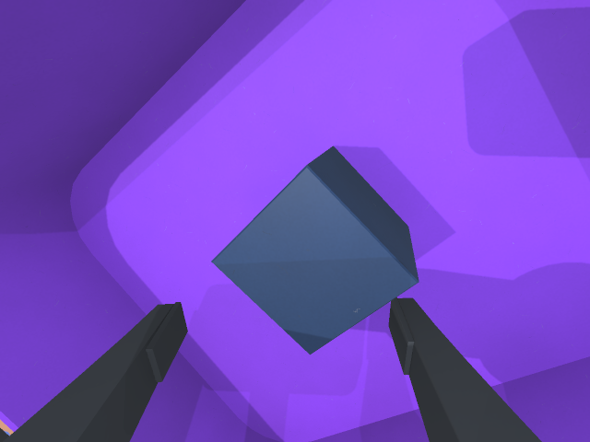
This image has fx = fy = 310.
In camera coordinates, the surface at column 80, row 97 has a depth of 0.099 metres.
The camera's distance to the bin at column 432, row 109 comes out to 0.098 metres.
Straight-line distance, the block at column 322, row 253 to the bin at column 432, row 109: 0.062 metres.
The vector from the surface at column 329, row 261 to the surface at column 221, row 124 has a length of 0.072 metres.
